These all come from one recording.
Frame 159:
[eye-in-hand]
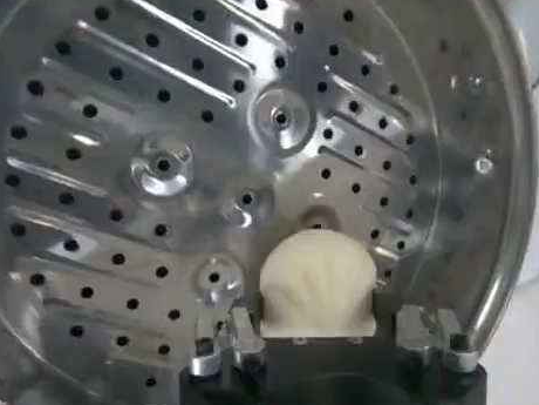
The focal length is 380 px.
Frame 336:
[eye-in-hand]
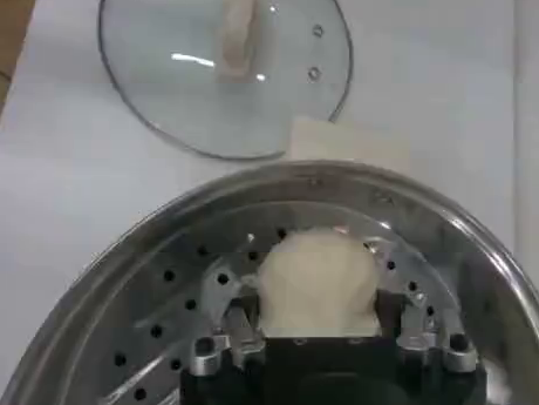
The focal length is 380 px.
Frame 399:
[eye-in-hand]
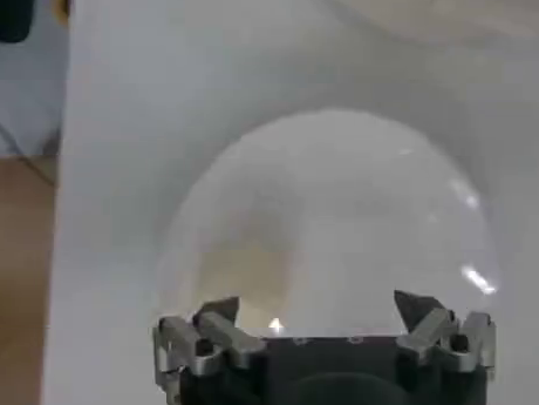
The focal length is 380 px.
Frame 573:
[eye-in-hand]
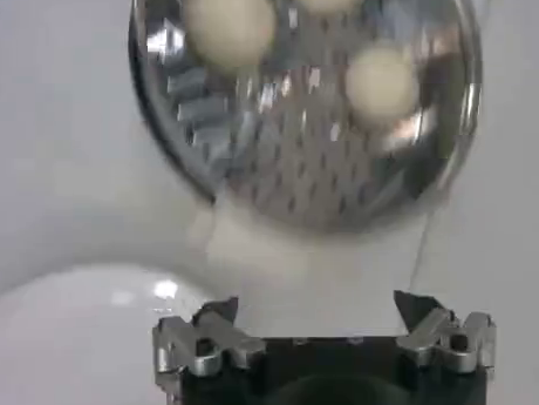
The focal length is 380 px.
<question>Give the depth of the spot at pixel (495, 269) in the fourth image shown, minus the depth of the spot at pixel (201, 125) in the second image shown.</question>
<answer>6.6 inches</answer>
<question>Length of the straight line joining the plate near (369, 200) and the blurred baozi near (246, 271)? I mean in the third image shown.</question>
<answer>Approx. 5.0 inches</answer>
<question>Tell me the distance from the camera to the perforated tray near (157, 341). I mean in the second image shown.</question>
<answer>Approx. 9.1 inches</answer>
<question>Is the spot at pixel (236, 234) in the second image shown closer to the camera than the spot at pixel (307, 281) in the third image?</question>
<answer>Yes</answer>
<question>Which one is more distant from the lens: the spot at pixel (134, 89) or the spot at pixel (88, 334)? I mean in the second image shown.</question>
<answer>The spot at pixel (134, 89)</answer>
